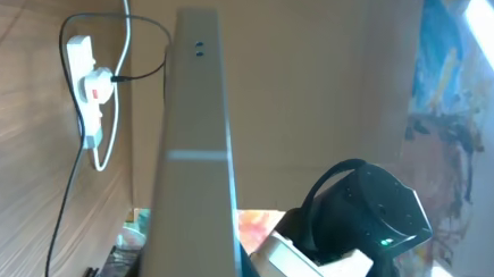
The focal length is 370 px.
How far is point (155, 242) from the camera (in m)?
0.066
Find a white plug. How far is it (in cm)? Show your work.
Location: (91, 83)
Endpoints: (76, 93), (112, 87)
Apparent size = √((112 − 76)² + (93 − 87)²) = 36 px
Actual size ≈ 6.1 cm
Distance from the camera = focal length × actual size / apparent size = 370 × 6.1 / 36 = 62.7 cm
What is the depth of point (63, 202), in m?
0.584
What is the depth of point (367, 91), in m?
1.023
